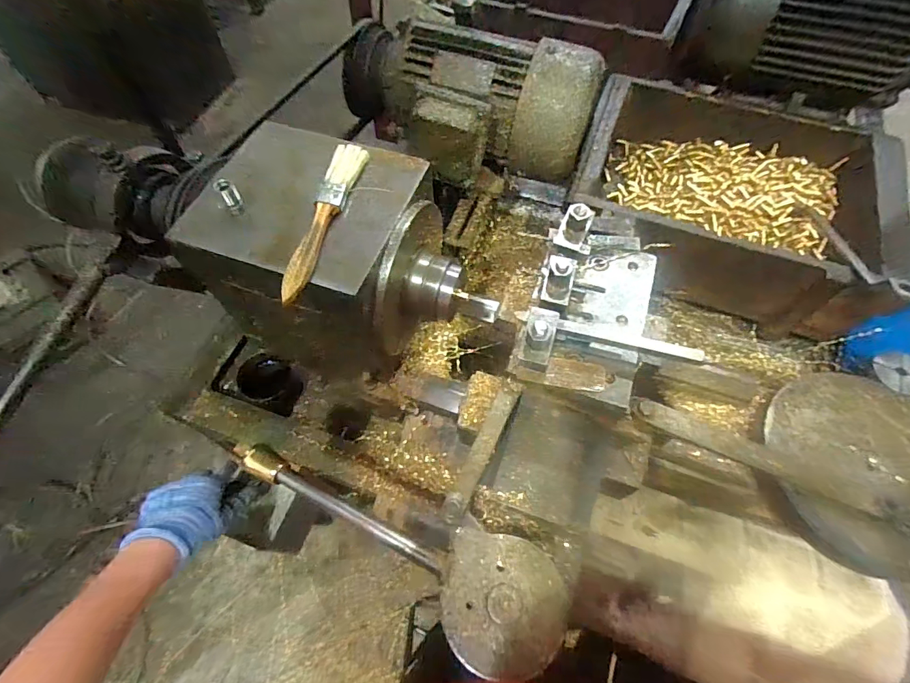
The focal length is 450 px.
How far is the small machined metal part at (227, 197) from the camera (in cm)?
36.4
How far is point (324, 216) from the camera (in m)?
0.357
